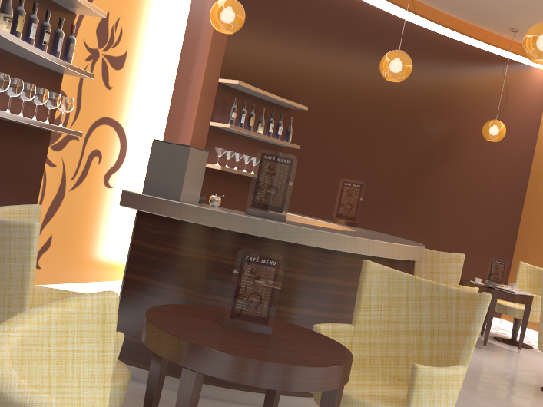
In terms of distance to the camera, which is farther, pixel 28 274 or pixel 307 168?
pixel 307 168

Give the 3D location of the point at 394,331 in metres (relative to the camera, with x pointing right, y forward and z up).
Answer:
(0.63, 3.55, -0.66)

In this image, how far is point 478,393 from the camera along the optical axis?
563 cm

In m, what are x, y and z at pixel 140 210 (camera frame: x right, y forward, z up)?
(-0.78, 4.00, -0.04)

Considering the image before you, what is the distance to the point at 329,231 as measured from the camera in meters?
4.13

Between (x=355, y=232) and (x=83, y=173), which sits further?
(x=83, y=173)

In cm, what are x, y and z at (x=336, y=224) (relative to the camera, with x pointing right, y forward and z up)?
(55, 583, -18)

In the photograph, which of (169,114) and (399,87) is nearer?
(169,114)

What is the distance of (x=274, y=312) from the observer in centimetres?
287

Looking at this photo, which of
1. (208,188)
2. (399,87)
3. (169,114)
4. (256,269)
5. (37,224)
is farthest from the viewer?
(399,87)

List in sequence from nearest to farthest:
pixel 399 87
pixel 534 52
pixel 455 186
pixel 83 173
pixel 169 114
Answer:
1. pixel 534 52
2. pixel 83 173
3. pixel 169 114
4. pixel 399 87
5. pixel 455 186

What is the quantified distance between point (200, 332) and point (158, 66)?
4.99 m

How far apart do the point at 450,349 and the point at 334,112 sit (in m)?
5.39

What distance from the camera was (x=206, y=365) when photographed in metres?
2.42

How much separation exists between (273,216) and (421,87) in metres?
5.62

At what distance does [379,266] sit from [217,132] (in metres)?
3.71

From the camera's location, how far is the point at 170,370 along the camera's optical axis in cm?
398

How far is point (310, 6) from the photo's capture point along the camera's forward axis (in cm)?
782

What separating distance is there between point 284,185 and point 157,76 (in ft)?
11.3

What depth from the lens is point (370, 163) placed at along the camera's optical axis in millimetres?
8878

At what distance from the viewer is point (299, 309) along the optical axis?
408 centimetres

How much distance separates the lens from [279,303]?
4.03 meters
